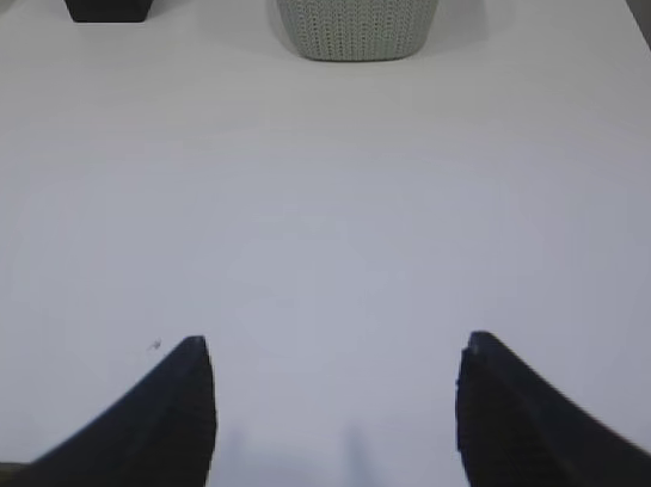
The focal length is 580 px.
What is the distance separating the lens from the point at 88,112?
1.654 ft

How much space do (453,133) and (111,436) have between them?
1.399 ft

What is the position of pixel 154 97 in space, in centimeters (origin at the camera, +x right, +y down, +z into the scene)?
(-14.9, -12.8, 51.3)

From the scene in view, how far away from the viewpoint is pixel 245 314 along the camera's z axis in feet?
1.254

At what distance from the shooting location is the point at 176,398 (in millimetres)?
95

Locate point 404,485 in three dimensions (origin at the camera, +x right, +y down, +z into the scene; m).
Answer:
(0.042, 0.128, 0.316)

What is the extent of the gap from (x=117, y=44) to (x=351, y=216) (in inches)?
12.07

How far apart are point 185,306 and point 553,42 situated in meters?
0.403

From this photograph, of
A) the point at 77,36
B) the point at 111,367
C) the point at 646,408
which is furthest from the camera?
the point at 77,36

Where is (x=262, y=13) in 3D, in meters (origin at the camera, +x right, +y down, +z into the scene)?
(-0.063, -0.229, 0.580)

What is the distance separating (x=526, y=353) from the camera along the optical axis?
356 millimetres

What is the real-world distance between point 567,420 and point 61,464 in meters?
0.068

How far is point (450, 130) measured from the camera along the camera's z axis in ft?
1.550

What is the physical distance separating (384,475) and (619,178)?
0.279 m

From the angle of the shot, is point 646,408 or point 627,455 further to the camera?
point 646,408

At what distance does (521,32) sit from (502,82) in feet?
0.253

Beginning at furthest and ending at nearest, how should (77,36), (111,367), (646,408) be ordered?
(77,36)
(111,367)
(646,408)

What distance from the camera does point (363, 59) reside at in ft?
1.730

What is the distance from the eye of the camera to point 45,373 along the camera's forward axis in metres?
0.365

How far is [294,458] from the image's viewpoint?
0.327 metres

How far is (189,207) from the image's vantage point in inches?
17.25

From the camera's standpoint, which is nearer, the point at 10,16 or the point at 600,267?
the point at 600,267
